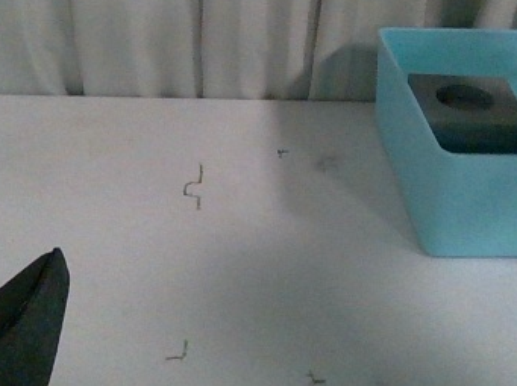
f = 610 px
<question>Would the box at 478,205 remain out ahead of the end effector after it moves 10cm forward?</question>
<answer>Yes</answer>
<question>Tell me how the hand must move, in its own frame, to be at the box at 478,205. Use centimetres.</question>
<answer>Right by 16.0cm, then down by 19.7cm, then forward by 27.7cm</answer>
